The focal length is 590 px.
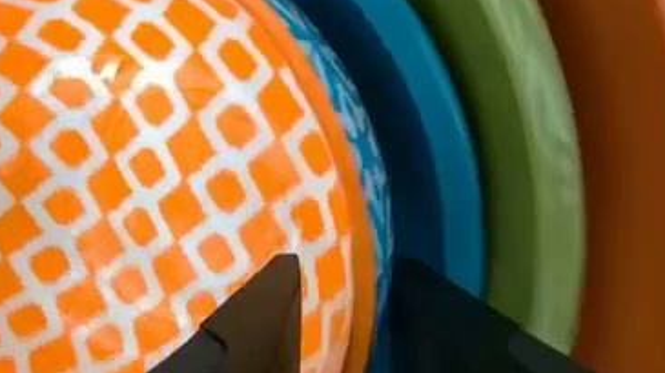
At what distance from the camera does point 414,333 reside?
0.293 feet

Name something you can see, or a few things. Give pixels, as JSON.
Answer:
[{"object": "small orange-and-white patterned bowl", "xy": [57, 141]}]

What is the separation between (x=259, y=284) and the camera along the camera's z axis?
89 millimetres

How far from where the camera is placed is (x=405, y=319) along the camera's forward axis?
93mm

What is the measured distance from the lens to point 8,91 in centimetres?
13.3

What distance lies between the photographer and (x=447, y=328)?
0.257ft

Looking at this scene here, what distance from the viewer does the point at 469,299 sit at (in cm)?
8.7

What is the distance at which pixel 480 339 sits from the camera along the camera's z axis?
2.93 inches

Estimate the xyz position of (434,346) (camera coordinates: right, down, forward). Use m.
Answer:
(0.014, 0.022, 0.081)

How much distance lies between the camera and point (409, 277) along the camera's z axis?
96 millimetres
